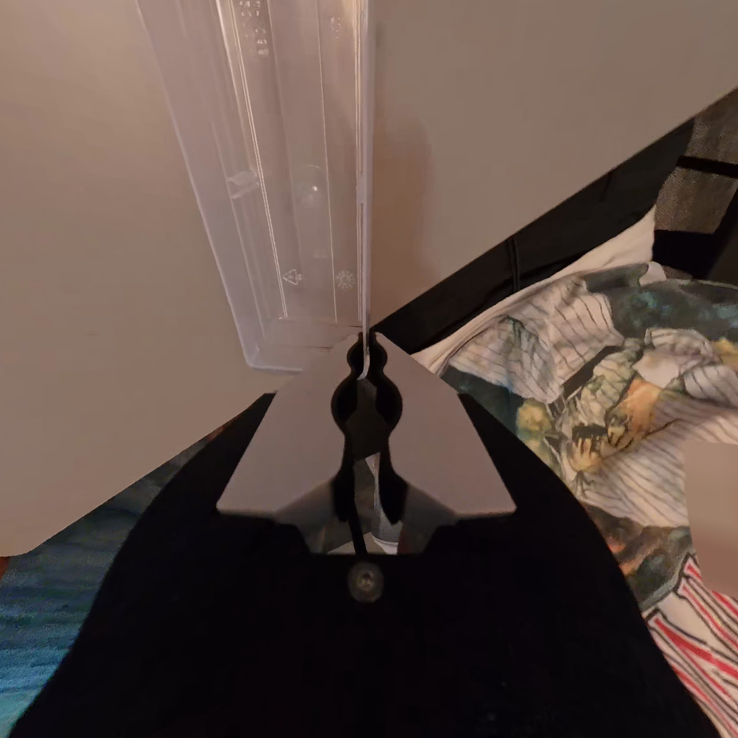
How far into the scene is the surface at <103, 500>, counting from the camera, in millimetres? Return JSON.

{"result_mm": 343}

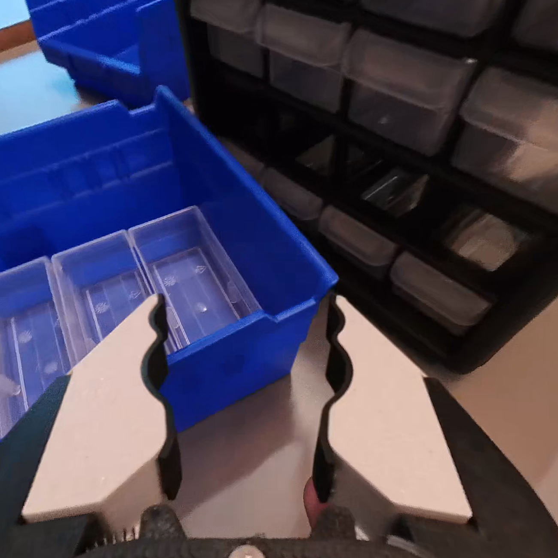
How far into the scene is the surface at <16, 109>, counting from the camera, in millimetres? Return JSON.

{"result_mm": 468}

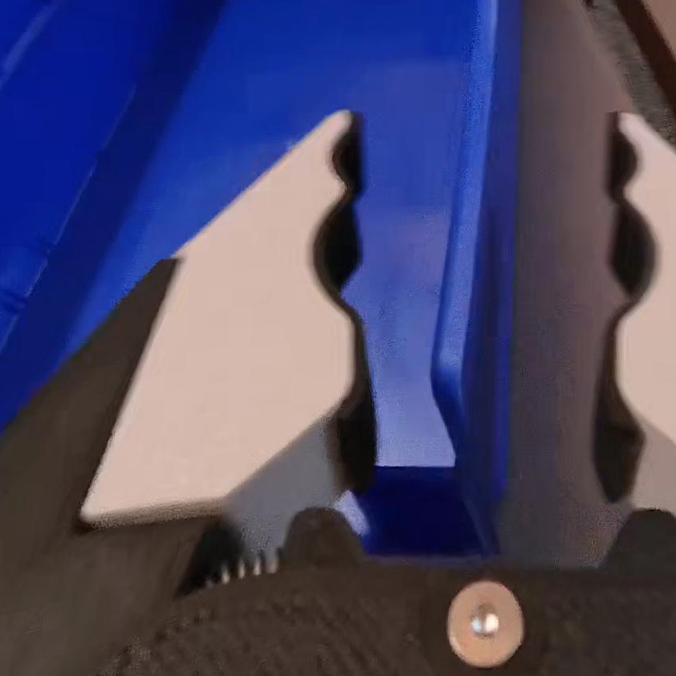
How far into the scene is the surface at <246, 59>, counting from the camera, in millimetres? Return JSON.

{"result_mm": 297}

